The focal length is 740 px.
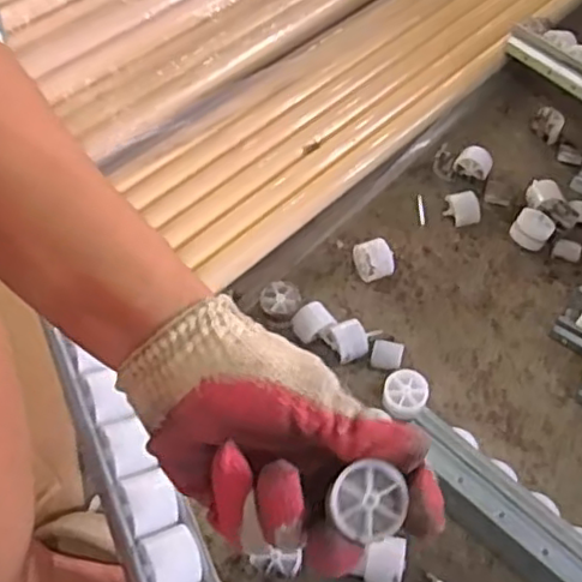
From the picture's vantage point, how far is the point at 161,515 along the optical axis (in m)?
0.435

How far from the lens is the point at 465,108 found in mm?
776

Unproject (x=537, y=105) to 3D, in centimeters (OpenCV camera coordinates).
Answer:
(27.4, -20.8, 78.8)

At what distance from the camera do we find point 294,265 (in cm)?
68.6

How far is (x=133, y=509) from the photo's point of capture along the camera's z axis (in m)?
0.433

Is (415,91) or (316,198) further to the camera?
(415,91)

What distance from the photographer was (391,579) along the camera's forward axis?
507mm

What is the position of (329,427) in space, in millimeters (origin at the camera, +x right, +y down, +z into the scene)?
(18, 62, 336)

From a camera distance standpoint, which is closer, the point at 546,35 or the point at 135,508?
the point at 135,508

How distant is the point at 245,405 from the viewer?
0.340 metres

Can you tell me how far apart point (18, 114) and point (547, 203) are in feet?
1.668

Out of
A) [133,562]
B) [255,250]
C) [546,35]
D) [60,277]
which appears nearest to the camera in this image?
[60,277]

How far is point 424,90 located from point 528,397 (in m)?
0.369

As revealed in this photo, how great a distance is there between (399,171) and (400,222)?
64 millimetres

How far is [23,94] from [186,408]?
166mm

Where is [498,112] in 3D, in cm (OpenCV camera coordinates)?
(23.2, -20.0, 79.4)

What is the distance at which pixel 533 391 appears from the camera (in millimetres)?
604

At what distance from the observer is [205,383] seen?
0.344 metres

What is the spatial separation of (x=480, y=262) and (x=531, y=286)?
2.04 inches

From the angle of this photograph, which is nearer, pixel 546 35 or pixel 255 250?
pixel 255 250

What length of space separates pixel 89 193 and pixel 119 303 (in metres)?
0.054

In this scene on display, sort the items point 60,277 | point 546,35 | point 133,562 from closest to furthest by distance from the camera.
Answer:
point 60,277
point 133,562
point 546,35

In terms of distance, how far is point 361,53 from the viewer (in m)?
0.818
